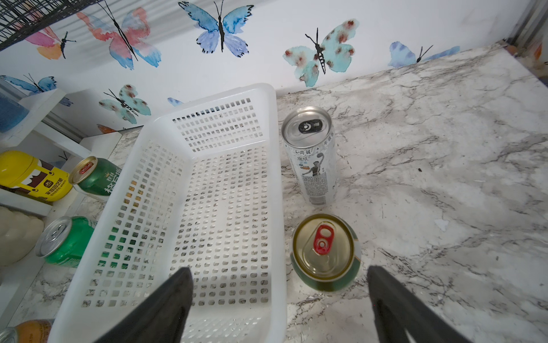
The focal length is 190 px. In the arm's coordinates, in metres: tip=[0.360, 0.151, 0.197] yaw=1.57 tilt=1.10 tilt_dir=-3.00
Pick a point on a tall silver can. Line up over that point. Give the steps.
Tall silver can: pixel (307, 126)
Spot straight below the gripper: (315, 302)
Error right in the picture ≈ 0.022 m (measured parallel to the ground, though from here the point appears left of the landing spot)
Error up in the picture ≈ 0.138 m
Picture right, in the arm's axes = (cos(yaw), sin(yaw)) = (cos(1.57), sin(1.57)) = (0.001, 1.000)
Picture up, in the arm's axes = (-sin(yaw), cos(yaw)) = (-1.000, 0.001)
Move = error right × picture right + error up × picture up = 0.022 × (0.001, 1.000) + 0.138 × (-1.000, 0.001) = (-0.138, 0.022) m
Target = tip + move = (0.360, 0.151) + (-0.138, 0.022) = (0.222, 0.173) m
Distance to move = √((-0.138)² + 0.022²) = 0.140 m
Lined up already (within 0.02 m)? 0.140 ≥ 0.02, so no
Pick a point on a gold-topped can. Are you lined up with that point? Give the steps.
Gold-topped can: pixel (326, 251)
Spot straight below the gripper: (315, 302)
Error right in the picture ≈ 0.024 m
Error up in the picture ≈ 0.029 m
Picture right, in the arm's axes = (cos(yaw), sin(yaw)) = (cos(1.57), sin(1.57)) = (0.001, 1.000)
Picture up, in the arm's axes = (-sin(yaw), cos(yaw)) = (-1.000, 0.001)
Move = error right × picture right + error up × picture up = 0.024 × (0.001, 1.000) + 0.029 × (-1.000, 0.001) = (-0.029, 0.024) m
Target = tip + move = (0.360, 0.151) + (-0.029, 0.024) = (0.331, 0.175) m
Distance to move = √((-0.029)² + 0.024²) = 0.038 m
Lined up (within 0.02 m)? 0.038 ≥ 0.02, so no
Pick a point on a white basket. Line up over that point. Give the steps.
White basket: pixel (193, 211)
Spot straight below the gripper: (315, 302)
Error right in the picture ≈ -0.212 m
Error up in the picture ≈ 0.134 m
Picture right, in the arm's axes = (cos(yaw), sin(yaw)) = (cos(1.57), sin(1.57)) = (0.001, 1.000)
Picture up, in the arm's axes = (-sin(yaw), cos(yaw)) = (-1.000, 0.001)
Move = error right × picture right + error up × picture up = -0.212 × (0.001, 1.000) + 0.134 × (-1.000, 0.001) = (-0.134, -0.212) m
Target = tip + move = (0.360, 0.151) + (-0.134, -0.212) = (0.226, -0.061) m
Distance to move = √((-0.134)² + (-0.212)²) = 0.251 m
Lined up already (within 0.02 m)? 0.251 ≥ 0.02, so no
